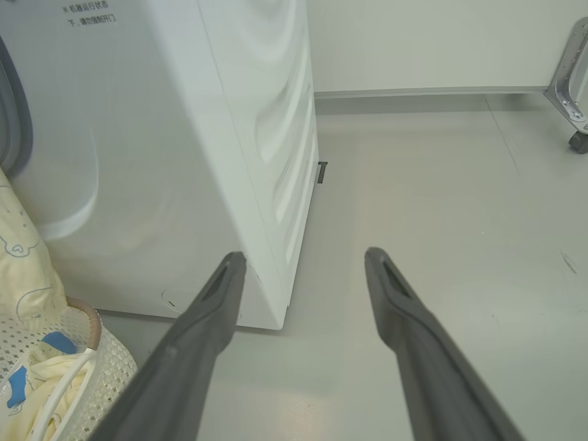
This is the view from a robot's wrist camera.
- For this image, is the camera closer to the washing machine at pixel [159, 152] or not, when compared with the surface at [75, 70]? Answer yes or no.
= no
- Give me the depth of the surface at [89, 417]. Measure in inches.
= 14
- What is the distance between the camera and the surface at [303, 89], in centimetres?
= 50
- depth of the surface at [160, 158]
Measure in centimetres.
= 22
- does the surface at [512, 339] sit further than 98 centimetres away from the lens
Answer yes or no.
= no
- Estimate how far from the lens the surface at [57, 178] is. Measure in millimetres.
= 295
